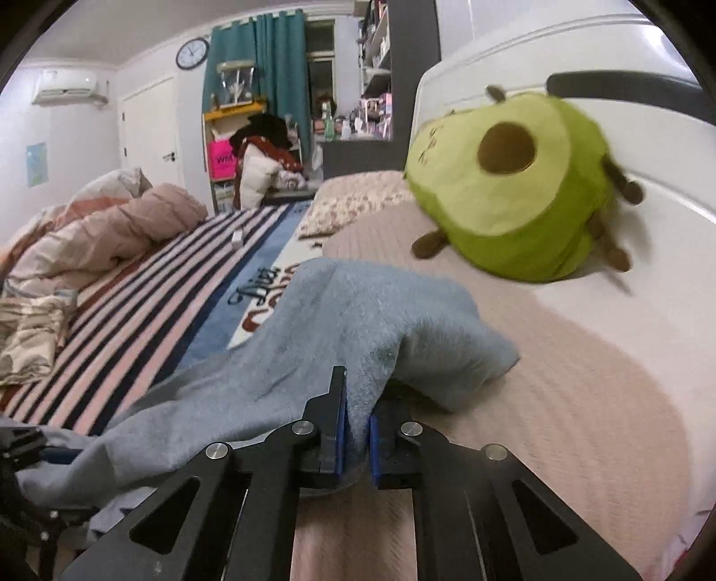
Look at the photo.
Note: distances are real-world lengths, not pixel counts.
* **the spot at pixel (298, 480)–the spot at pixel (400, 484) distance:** 2.8 centimeters
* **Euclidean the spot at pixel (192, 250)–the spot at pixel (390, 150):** 97.3 centimeters
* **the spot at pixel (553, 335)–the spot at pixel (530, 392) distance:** 6.8 centimeters
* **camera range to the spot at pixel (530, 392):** 13.9 centimeters
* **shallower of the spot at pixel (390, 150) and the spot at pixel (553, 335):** the spot at pixel (553, 335)
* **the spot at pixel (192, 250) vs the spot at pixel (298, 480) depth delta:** 65.9 centimeters
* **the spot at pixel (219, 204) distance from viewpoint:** 244.6 centimeters
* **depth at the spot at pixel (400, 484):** 6.4 centimeters
